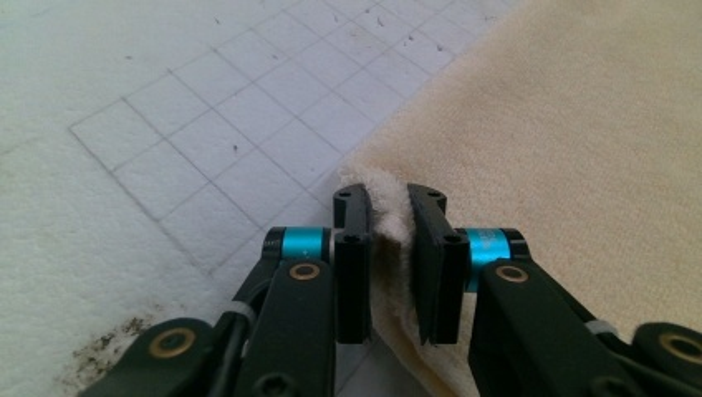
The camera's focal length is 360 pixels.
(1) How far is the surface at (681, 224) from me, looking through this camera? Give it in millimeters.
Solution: Roughly 120 mm from the viewpoint.
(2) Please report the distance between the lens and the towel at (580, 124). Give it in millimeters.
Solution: That's 151 mm.
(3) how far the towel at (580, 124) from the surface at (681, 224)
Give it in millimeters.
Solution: Roughly 52 mm in a straight line.
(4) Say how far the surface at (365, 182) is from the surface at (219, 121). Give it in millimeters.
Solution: ~61 mm
